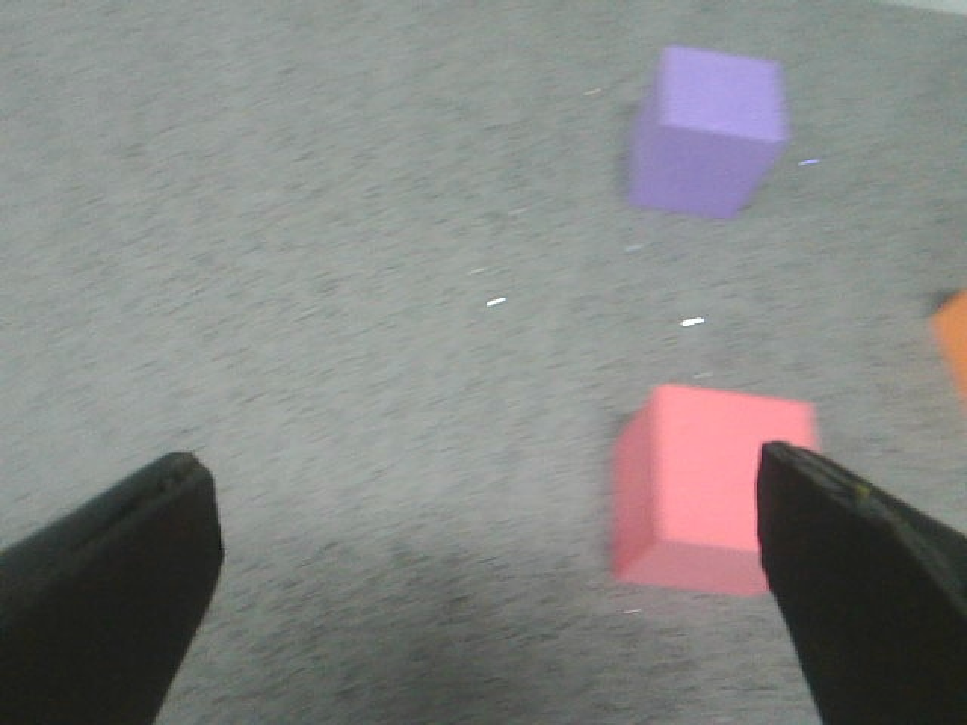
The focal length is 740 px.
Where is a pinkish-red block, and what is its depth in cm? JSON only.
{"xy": [697, 484], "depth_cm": 26.6}
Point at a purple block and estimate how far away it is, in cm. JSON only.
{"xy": [707, 130], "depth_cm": 36.5}
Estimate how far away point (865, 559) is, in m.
0.08
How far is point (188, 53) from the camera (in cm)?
43.7
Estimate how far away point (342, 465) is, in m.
0.32
